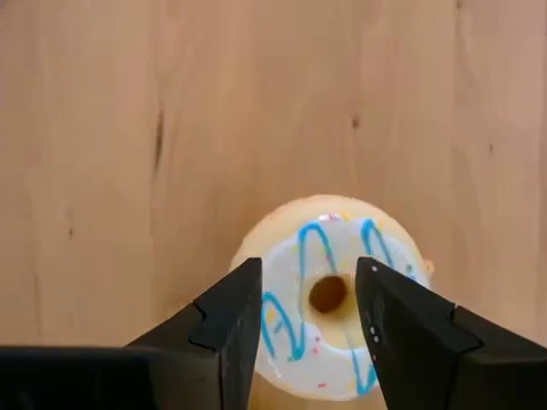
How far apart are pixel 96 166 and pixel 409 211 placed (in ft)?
0.483

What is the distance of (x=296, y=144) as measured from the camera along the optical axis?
0.172m

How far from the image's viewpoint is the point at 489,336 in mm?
61

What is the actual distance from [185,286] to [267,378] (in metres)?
0.053

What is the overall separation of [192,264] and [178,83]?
80 mm

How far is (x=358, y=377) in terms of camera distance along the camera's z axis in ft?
0.490

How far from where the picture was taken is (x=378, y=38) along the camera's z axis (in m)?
0.178

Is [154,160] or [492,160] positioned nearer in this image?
[154,160]

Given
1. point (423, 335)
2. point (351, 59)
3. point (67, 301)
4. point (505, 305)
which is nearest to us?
point (423, 335)

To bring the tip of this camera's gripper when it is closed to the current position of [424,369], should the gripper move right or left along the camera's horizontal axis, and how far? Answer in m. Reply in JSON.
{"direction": "right", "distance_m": 0.019}

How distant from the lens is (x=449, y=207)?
188 mm

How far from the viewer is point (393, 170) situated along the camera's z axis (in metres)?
0.182

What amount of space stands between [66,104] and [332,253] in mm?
126

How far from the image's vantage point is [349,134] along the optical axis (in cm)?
17.7

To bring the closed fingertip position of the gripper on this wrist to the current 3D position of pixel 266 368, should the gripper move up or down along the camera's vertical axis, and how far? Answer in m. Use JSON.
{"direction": "down", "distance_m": 0.044}

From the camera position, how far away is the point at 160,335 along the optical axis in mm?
60

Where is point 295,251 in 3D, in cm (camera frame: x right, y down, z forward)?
(0.9, 1.8, 14.3)

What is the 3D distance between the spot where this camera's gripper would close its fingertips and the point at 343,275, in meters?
0.044

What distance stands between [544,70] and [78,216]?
0.242 m

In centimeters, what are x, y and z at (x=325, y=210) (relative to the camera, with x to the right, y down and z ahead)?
(2.1, 0.2, 14.8)

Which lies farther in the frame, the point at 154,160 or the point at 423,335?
the point at 154,160

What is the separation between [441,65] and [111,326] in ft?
0.652

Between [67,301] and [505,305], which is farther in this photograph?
[505,305]

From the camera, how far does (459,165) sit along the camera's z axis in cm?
18.9

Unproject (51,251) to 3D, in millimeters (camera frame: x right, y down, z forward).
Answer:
(-94, 20, 153)

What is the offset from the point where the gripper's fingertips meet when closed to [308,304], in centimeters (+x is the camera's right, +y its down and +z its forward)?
(0.6, 1.9, 3.6)

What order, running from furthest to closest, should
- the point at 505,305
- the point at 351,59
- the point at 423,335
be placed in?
1. the point at 505,305
2. the point at 351,59
3. the point at 423,335
